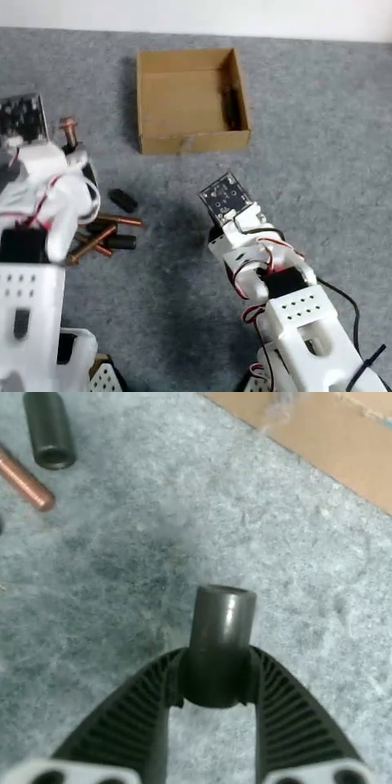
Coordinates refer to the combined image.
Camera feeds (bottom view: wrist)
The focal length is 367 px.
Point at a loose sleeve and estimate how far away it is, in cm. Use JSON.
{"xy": [47, 429], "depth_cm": 16.7}
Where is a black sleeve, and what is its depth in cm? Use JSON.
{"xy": [220, 625], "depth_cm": 10.8}
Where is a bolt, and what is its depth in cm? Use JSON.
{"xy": [9, 467], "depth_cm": 16.2}
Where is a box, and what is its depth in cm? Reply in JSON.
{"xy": [348, 437], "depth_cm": 18.1}
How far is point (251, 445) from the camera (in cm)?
20.5
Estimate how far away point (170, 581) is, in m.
0.172
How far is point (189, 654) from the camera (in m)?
0.114
